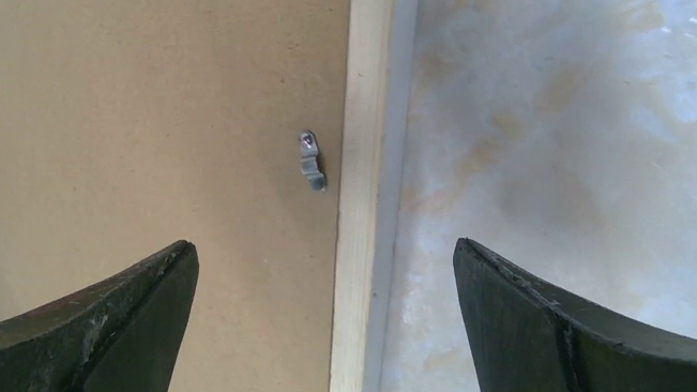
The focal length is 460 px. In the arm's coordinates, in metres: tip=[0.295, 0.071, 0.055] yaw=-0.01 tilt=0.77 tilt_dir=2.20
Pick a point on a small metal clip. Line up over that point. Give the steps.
Small metal clip: pixel (313, 175)
Going straight down, the gripper lands at: (379, 211)
Offset right in the image ≈ -0.029 m
Offset up in the image ≈ 0.012 m
Image right, in the arm's axes = (cos(yaw), sin(yaw)) = (cos(-0.01), sin(-0.01)) = (1.000, -0.010)
Image up, in the arm's axes = (-sin(yaw), cos(yaw)) = (0.010, 1.000)
Move = offset right × image right + offset up × image up = -0.029 × (1.000, -0.010) + 0.012 × (0.010, 1.000) = (-0.029, 0.012) m
Target = tip + move = (0.295, 0.071) + (-0.029, 0.012) = (0.266, 0.083) m
Length of the move = √((-0.029)² + 0.012²) = 0.031 m
Lined up before moving (within 0.02 m)? 0.031 ≥ 0.02, so no
